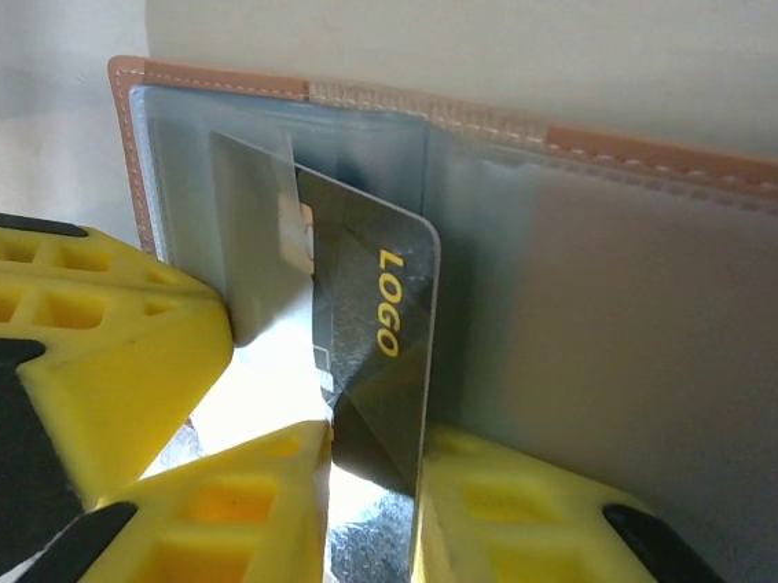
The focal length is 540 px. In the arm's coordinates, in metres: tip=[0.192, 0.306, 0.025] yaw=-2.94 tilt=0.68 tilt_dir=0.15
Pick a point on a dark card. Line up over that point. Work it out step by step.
Dark card: at (377, 322)
Going straight down, the gripper lands at: (369, 446)
Offset right in the image: about 0.001 m
Offset up in the image: about 0.025 m
Image right, in the arm's axes = (cos(yaw), sin(yaw)) = (cos(-2.94), sin(-2.94)) = (-0.980, -0.200)
Image up, in the arm's axes = (-sin(yaw), cos(yaw)) = (0.200, -0.980)
Move = offset right * image right + offset up * image up = 0.001 * (-0.980, -0.200) + 0.025 * (0.200, -0.980) = (0.004, -0.025) m
Target = tip + move = (0.192, 0.306) + (0.004, -0.025) = (0.196, 0.281) m
Length of the move = sqrt(0.004^2 + (-0.025)^2) = 0.025 m
Lined up to begin with (within 0.02 m)? 0.025 >= 0.02, so no
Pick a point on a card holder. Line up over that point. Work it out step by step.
Card holder: at (639, 150)
Going straight down, the gripper lands at: (369, 446)
Offset right in the image: about 0.031 m
Offset up in the image: about 0.055 m
Image right, in the arm's axes = (cos(yaw), sin(yaw)) = (cos(-2.94), sin(-2.94)) = (-0.980, -0.200)
Image up, in the arm's axes = (-sin(yaw), cos(yaw)) = (0.200, -0.980)
Move = offset right * image right + offset up * image up = 0.031 * (-0.980, -0.200) + 0.055 * (0.200, -0.980) = (-0.019, -0.060) m
Target = tip + move = (0.192, 0.306) + (-0.019, -0.060) = (0.173, 0.246) m
Length of the move = sqrt((-0.019)^2 + (-0.060)^2) = 0.063 m
Lined up to begin with (within 0.02 m)? 0.063 >= 0.02, so no
